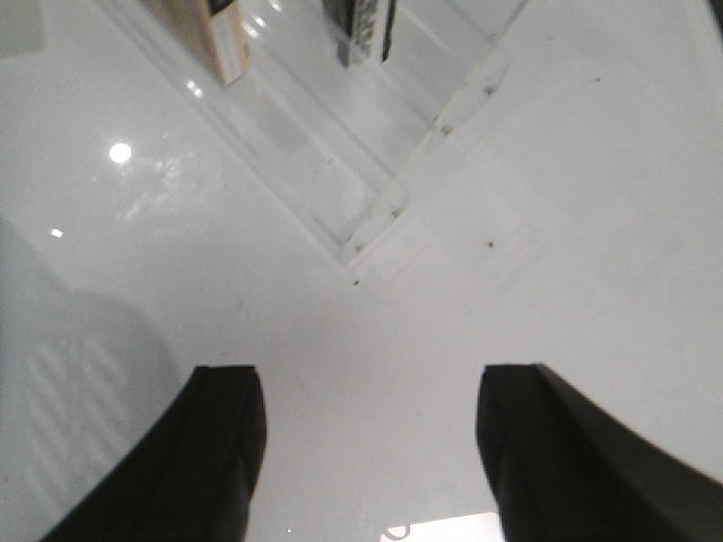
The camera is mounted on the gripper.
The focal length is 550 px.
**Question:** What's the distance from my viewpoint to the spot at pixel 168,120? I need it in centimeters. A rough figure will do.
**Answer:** Its depth is about 38 cm.

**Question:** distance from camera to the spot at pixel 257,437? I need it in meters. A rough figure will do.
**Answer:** 0.10 m or so.

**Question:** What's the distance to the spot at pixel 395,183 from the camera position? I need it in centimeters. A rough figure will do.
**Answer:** About 37 cm from the camera.

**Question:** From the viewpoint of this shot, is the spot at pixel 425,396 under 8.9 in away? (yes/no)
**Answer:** no

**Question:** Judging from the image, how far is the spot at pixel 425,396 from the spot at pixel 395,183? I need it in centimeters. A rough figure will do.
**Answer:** Just about 14 cm.

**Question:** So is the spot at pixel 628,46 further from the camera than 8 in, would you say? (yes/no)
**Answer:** yes

